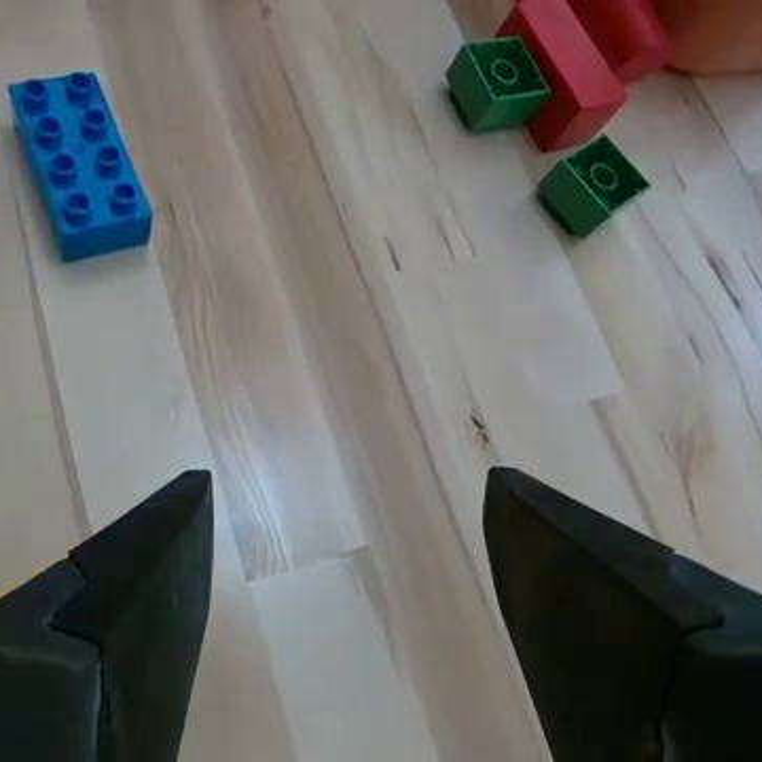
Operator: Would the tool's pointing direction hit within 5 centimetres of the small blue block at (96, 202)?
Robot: no
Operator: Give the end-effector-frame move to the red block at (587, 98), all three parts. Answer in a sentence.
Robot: You'd move 12.2 centimetres right, 6.8 centimetres up and 22.5 centimetres forward.
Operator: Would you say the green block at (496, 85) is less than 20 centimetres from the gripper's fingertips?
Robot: no
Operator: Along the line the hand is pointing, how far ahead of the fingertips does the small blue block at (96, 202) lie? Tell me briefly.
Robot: 14.5 centimetres from the fingertips.
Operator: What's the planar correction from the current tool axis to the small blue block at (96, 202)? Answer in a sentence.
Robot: In the gripper frame, pointing the fingers straight at the small blue block at (96, 202) calls for a shift of 7.4 centimetres left and 3.2 centimetres up.
